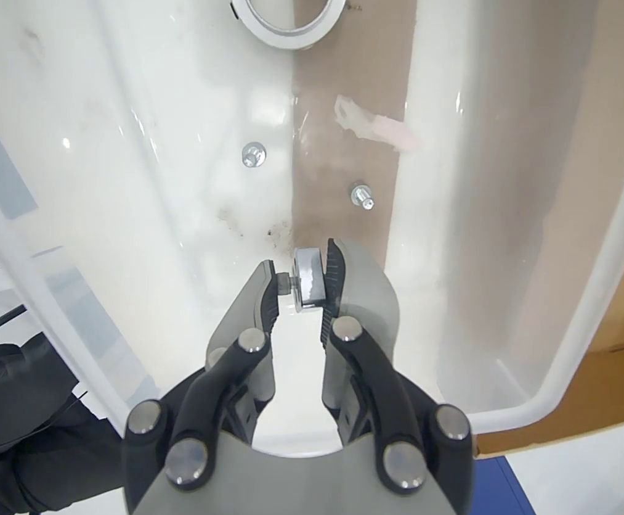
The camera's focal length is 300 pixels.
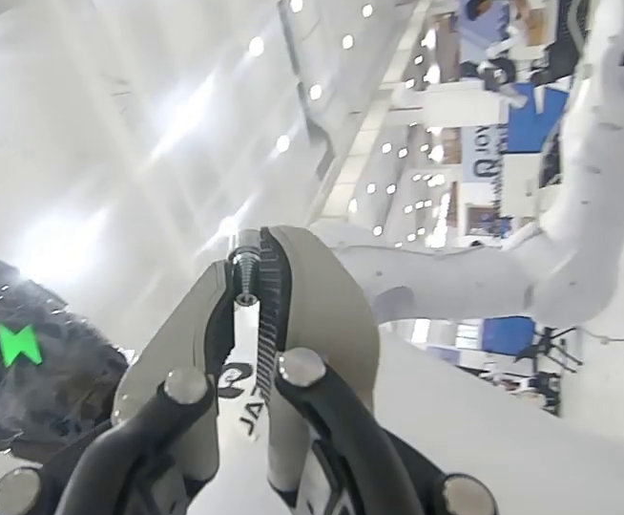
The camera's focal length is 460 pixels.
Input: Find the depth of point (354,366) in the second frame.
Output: 10.3 cm.
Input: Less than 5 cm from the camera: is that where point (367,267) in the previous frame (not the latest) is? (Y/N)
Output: N.
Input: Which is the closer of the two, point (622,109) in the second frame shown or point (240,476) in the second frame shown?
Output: Point (240,476) in the second frame shown.
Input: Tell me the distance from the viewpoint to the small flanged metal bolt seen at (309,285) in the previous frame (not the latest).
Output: 12.4 cm.
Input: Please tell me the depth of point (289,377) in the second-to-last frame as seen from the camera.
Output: 25.5 cm.
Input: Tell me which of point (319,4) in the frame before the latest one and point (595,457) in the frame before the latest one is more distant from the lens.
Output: Point (595,457) in the frame before the latest one.
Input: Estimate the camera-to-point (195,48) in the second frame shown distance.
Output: 457.1 cm.
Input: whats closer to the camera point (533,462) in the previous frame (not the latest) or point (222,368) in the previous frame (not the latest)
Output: Point (222,368) in the previous frame (not the latest).
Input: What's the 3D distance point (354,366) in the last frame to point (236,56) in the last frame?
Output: 545.5 cm.
